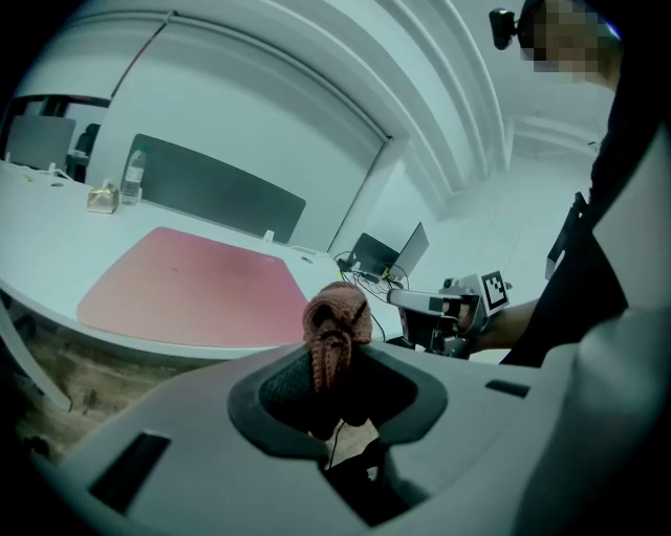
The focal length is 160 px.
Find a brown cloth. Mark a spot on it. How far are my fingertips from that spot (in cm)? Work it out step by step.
Where the fingertips would meet: pixel (346, 339), depth ≈ 11.0 cm
Brown cloth: pixel (337, 318), depth ≈ 9.1 cm
Ahead = object depth - fingertip depth = 9.1 - 11.0 = -1.9 cm
Right of the fingertips ≈ -0.7 cm
Down from the fingertips ≈ -2.3 cm
Distance = sqrt(ahead^2 + right^2 + down^2) = sqrt((-1.9)^2 + (-0.7)^2 + (-2.3)^2) = 3.1 cm
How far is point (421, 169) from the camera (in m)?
1.101
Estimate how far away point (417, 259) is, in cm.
129.4
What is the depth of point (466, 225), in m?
1.342
